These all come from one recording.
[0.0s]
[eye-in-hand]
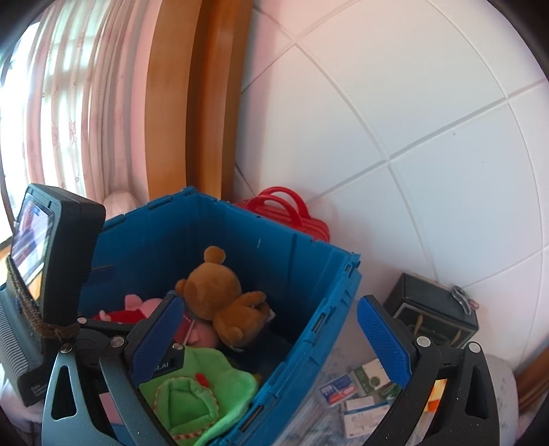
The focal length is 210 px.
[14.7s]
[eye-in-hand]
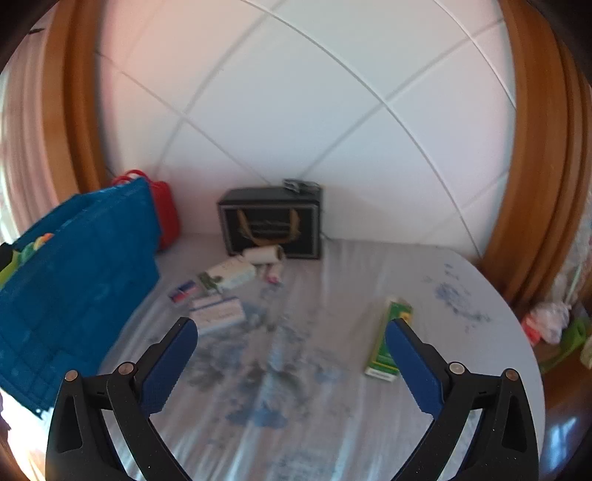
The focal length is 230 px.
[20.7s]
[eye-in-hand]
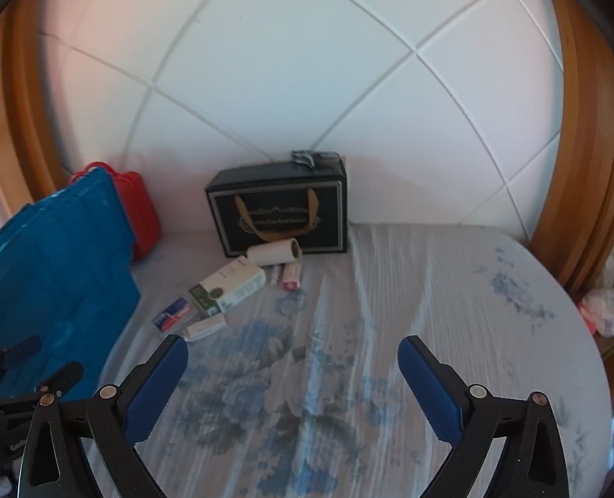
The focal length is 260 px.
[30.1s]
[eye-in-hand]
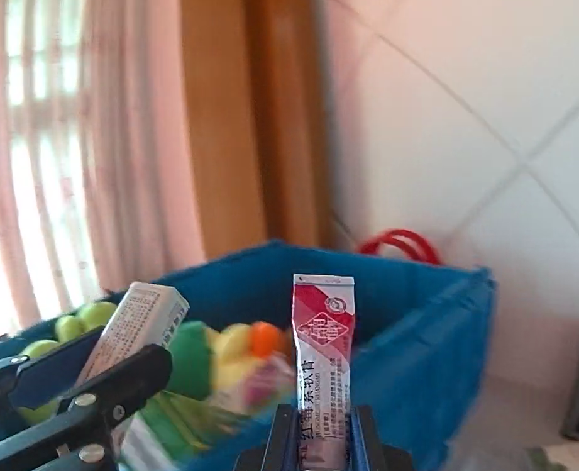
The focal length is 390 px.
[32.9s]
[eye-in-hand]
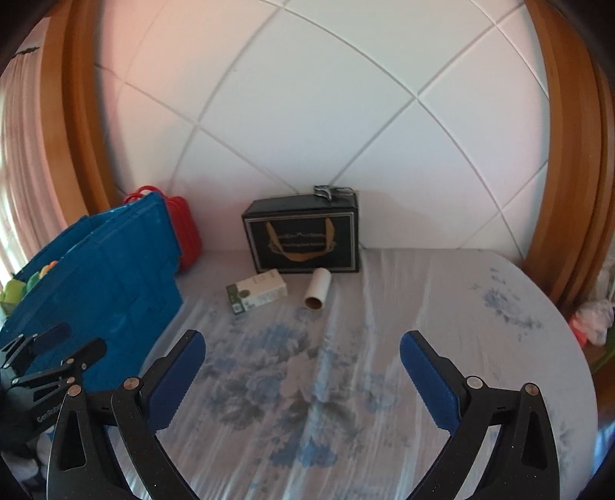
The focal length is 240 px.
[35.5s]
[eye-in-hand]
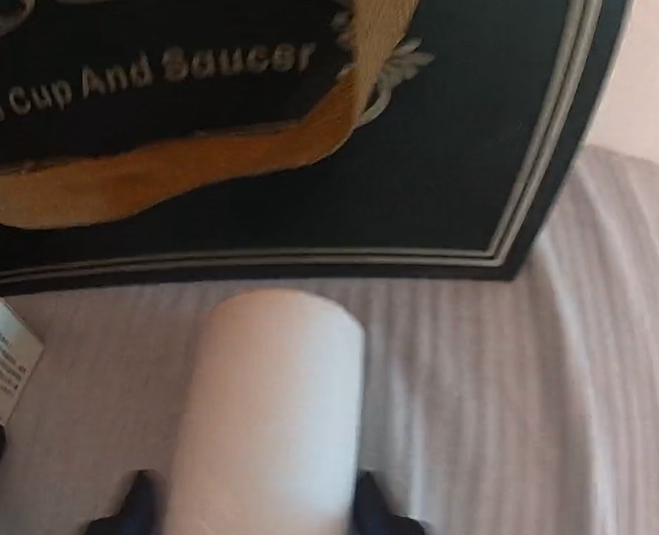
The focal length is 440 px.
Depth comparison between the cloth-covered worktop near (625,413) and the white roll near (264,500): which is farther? the cloth-covered worktop
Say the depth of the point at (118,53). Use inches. 3.3 in
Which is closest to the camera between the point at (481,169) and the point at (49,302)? the point at (481,169)
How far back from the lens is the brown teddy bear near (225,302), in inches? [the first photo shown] 13.4 in
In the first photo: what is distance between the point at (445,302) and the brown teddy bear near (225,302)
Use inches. 20.1 in
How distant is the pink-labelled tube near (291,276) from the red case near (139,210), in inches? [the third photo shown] 16.1 in
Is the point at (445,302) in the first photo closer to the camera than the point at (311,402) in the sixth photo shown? no
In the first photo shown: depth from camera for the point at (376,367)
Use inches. 14.5 in
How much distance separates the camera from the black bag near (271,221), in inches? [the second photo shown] 22.0 in
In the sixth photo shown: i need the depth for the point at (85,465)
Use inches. 4.4 in
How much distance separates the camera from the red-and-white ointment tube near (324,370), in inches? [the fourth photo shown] 4.7 in
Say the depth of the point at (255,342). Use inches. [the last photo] 4.0 in
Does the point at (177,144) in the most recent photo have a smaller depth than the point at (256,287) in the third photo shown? yes
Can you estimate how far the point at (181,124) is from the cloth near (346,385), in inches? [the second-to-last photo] 29.7 in
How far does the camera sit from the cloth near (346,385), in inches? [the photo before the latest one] 13.3 in
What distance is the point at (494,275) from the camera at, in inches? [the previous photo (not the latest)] 18.4 in
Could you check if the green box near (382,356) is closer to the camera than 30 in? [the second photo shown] yes
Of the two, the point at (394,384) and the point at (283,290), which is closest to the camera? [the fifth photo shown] the point at (394,384)
